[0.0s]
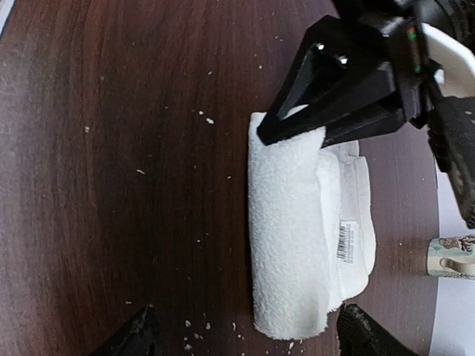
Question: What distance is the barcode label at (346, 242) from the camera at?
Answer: 18.7 centimeters

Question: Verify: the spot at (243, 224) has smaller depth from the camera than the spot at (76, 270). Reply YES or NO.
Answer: NO

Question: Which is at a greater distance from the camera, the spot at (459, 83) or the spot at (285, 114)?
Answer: the spot at (285, 114)

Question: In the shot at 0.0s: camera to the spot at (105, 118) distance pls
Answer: 11.8 centimeters

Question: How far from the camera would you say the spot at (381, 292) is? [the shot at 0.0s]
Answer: 26.6 centimeters

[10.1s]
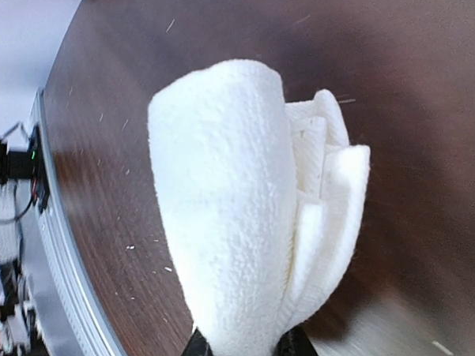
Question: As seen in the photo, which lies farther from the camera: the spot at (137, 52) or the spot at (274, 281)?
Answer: the spot at (137, 52)

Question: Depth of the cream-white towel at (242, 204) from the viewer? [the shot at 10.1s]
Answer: 6.4 centimeters

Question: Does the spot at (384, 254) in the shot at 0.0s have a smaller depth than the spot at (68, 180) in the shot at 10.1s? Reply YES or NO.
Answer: YES

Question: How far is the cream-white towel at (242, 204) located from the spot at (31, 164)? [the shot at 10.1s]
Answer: 51.8 centimeters

